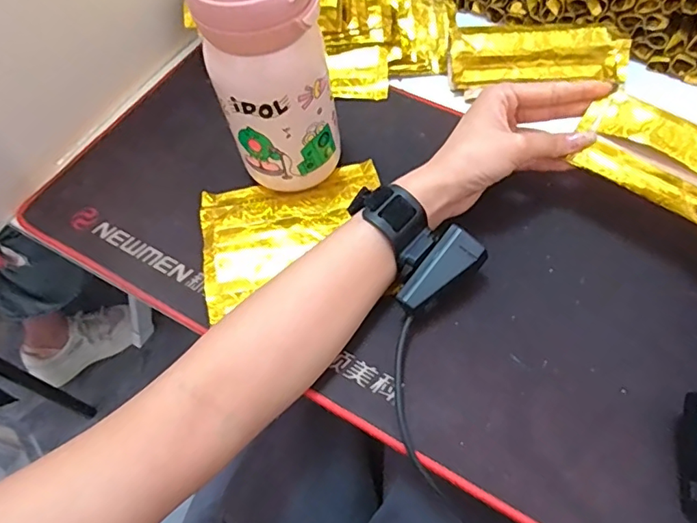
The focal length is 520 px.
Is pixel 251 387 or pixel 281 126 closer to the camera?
pixel 251 387

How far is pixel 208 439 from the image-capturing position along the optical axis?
306mm

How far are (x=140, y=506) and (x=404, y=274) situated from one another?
0.214m

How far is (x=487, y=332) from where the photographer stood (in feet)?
1.225

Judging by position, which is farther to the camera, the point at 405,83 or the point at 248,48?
the point at 405,83

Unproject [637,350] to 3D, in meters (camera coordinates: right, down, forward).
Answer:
(0.207, 0.064, 0.353)

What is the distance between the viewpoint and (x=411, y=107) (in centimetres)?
49.5

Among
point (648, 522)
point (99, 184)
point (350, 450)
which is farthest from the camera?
point (99, 184)

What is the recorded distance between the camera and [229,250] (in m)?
0.418

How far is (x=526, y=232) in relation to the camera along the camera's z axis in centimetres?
41.2

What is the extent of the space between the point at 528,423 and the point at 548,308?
0.090 metres

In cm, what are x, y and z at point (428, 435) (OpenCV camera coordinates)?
(5.5, 11.8, 33.8)

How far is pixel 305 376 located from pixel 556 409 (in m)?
0.172

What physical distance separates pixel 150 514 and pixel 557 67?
1.584 feet

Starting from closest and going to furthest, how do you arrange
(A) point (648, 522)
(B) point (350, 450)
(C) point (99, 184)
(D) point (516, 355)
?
(A) point (648, 522), (D) point (516, 355), (B) point (350, 450), (C) point (99, 184)

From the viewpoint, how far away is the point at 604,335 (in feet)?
1.185

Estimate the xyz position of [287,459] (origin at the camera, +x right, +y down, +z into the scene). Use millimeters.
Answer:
(-51, 170, 436)

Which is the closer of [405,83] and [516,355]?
[516,355]

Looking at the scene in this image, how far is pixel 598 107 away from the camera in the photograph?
377 mm

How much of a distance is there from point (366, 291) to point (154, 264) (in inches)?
7.52

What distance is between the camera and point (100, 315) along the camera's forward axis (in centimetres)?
115.9

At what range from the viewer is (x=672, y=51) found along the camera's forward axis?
47.8 centimetres

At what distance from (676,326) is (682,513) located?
0.421 feet
